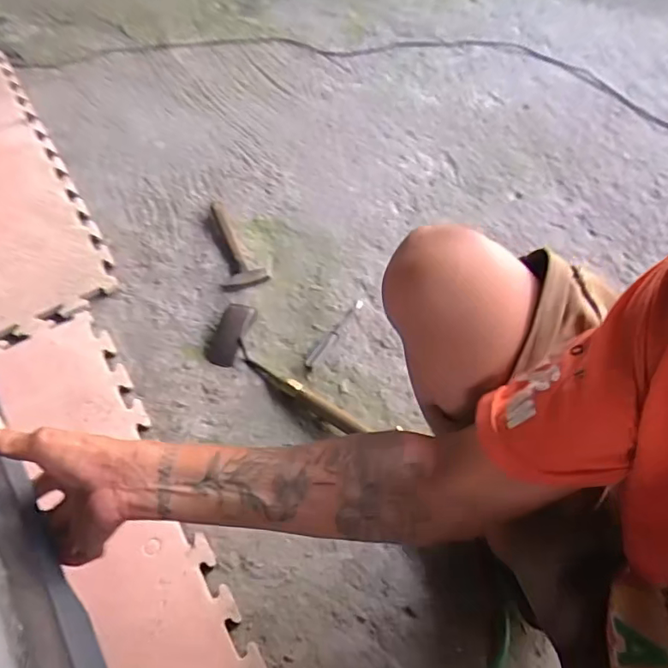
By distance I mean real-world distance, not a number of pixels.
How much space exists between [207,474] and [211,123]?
42.18 inches

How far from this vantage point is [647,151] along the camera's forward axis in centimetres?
115.3

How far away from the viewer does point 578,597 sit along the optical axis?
44.3 cm

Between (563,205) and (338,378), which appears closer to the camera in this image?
(338,378)

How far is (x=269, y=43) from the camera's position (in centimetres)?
146.1

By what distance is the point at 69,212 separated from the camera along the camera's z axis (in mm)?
1101

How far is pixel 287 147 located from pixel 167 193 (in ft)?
0.932

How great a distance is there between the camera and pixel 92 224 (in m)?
1.083

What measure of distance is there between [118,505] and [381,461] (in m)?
0.200

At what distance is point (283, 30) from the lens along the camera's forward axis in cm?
153.3

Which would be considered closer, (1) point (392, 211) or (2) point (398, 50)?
(1) point (392, 211)

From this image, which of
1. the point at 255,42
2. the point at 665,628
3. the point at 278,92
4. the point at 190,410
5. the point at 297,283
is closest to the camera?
the point at 665,628

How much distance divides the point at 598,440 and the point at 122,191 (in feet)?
3.664

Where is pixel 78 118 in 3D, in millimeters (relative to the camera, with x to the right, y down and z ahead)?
(-623, -525, 1313)

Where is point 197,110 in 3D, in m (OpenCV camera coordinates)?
(-0.332, -0.544, 1.307)

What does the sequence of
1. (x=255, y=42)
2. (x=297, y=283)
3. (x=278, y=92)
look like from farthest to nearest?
(x=255, y=42) > (x=278, y=92) > (x=297, y=283)

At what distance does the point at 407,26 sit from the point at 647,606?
5.162ft

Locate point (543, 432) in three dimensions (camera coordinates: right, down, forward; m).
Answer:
(0.124, 0.058, 0.318)

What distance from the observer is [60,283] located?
100.1 centimetres

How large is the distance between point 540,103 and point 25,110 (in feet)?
3.989

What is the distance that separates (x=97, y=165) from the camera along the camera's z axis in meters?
1.190

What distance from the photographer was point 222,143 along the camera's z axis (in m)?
1.229
